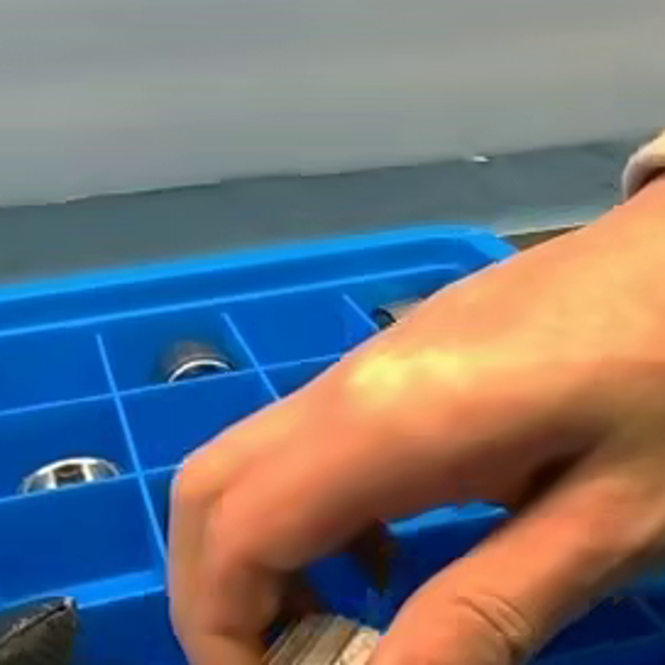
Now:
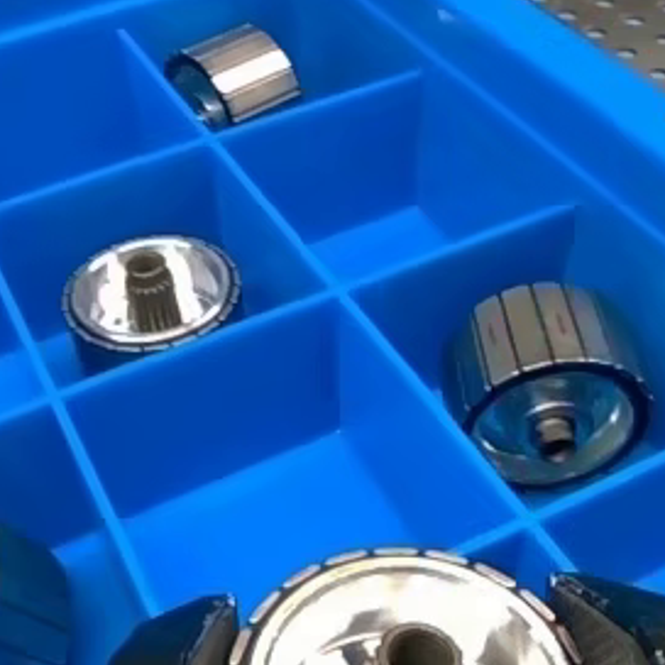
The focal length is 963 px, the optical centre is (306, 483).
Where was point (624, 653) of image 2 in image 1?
on the gripper
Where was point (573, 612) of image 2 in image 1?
on the gripper
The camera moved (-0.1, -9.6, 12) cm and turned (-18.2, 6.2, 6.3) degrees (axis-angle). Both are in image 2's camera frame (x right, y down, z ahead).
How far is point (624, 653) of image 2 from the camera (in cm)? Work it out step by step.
Same point in image 1: it moves with the camera, so can't triangulate
Depth by eye ~ 8.4 cm
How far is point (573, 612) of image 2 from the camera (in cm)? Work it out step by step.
Same point in image 1: it moves with the camera, so can't triangulate
Depth by eye ~ 9.9 cm
